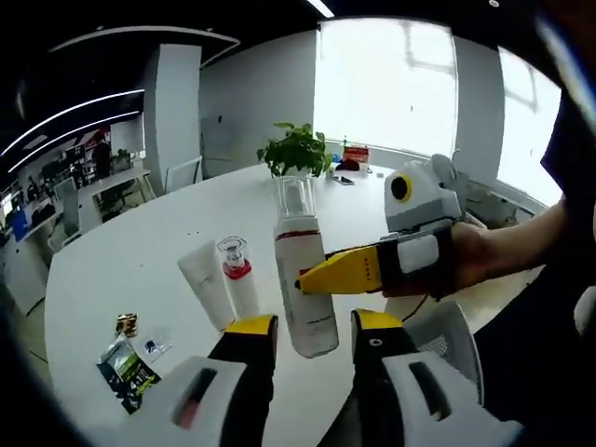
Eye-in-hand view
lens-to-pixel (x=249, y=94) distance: 8 feet
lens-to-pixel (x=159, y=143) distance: 7 feet
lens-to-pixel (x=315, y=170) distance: 3 feet
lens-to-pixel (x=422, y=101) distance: 5 feet
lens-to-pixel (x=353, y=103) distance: 7 feet
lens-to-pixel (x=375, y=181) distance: 4 feet
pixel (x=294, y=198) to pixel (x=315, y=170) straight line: 3 feet
